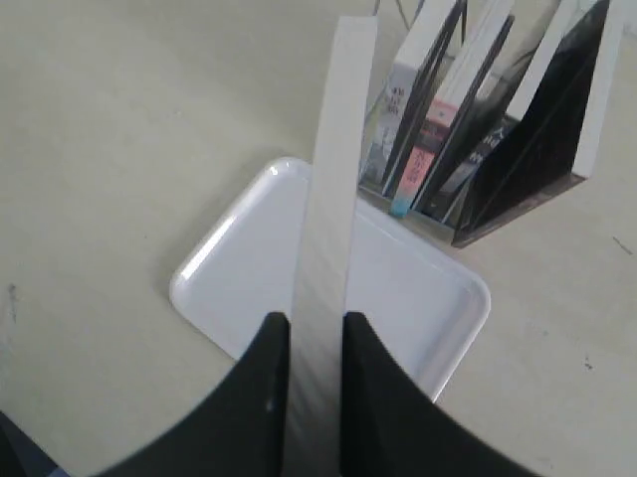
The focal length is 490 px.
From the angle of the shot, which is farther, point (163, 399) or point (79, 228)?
point (79, 228)

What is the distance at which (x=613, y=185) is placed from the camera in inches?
19.54

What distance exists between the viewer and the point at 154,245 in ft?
1.627

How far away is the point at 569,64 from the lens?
1.184 ft

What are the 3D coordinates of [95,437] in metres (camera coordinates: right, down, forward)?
(-0.197, 0.196, 0.439)

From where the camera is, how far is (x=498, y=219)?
0.381 meters

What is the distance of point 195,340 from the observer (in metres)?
0.463

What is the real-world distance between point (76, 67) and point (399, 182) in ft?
1.306

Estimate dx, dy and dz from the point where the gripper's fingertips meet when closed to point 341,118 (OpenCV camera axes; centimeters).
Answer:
(0.7, -5.7, 0.3)

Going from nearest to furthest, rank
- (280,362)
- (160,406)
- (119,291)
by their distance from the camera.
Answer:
(280,362)
(160,406)
(119,291)

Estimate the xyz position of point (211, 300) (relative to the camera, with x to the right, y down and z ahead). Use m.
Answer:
(-0.101, 0.080, 0.470)

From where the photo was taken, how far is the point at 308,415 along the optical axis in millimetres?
97

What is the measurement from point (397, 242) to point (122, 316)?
0.901 feet

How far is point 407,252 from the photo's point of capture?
47.7 centimetres

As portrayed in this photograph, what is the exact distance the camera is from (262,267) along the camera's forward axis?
0.478m

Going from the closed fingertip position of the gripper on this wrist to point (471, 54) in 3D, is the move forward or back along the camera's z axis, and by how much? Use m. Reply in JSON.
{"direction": "forward", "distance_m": 0.187}

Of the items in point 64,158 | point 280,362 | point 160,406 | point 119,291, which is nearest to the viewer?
point 280,362

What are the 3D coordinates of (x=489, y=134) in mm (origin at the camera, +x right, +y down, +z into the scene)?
(113, -54, 323)

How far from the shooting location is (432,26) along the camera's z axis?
0.319 m

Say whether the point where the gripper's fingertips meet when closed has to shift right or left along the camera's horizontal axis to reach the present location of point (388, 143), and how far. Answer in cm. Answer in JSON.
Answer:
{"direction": "right", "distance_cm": 6.1}

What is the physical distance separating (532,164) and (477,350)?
0.190 meters

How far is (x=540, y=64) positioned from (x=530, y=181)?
0.076m

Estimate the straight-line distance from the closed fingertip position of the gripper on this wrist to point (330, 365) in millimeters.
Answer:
20

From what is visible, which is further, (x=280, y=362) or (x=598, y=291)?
(x=598, y=291)

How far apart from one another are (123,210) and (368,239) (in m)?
0.254

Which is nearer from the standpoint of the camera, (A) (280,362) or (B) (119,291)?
(A) (280,362)

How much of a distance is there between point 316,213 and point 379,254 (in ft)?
1.220
